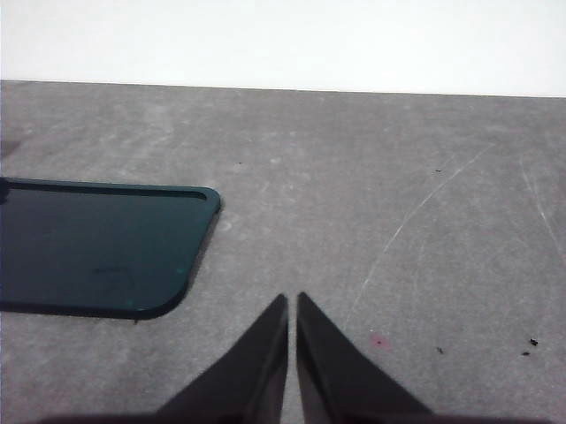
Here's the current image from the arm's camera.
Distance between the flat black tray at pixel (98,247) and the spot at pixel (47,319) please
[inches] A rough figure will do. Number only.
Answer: 3
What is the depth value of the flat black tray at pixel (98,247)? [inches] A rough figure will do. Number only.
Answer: 13
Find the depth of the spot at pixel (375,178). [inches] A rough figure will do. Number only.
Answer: 17
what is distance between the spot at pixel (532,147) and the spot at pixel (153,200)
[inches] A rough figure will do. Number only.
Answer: 18
